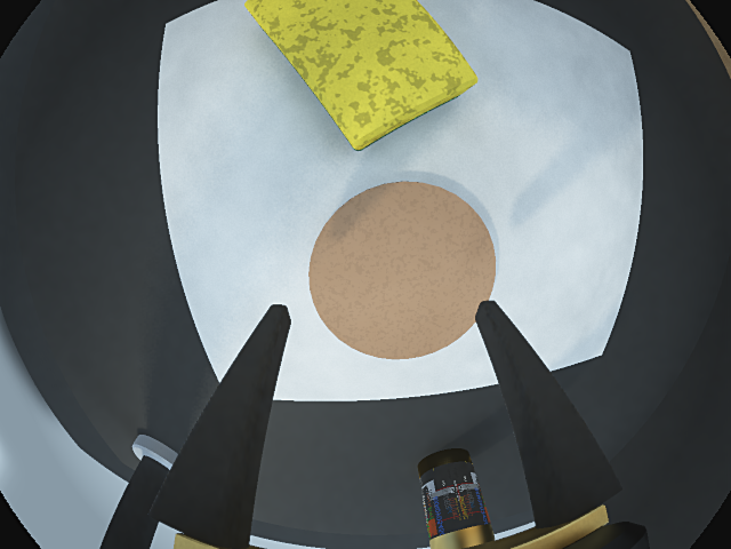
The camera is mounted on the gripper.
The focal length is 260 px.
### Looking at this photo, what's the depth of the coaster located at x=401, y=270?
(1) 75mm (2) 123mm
2

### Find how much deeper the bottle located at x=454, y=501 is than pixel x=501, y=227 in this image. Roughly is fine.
21mm

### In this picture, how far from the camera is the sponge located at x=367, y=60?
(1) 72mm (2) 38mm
1

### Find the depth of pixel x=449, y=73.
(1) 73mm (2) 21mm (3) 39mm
1

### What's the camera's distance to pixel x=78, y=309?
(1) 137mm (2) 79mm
1

